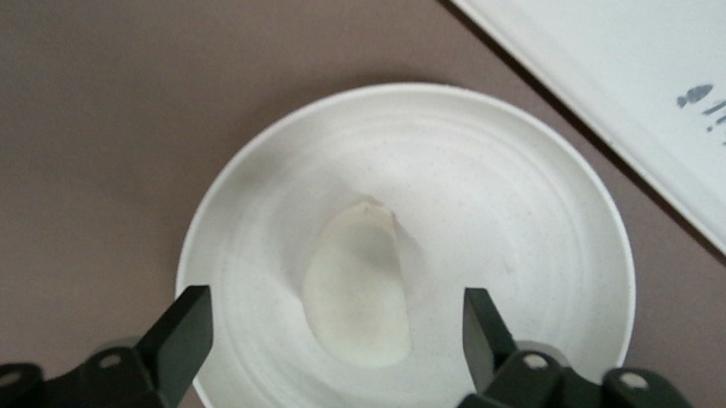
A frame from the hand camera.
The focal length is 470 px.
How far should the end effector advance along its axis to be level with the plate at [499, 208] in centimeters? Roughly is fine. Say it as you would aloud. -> Five centimetres.
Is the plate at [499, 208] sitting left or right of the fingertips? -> Right.
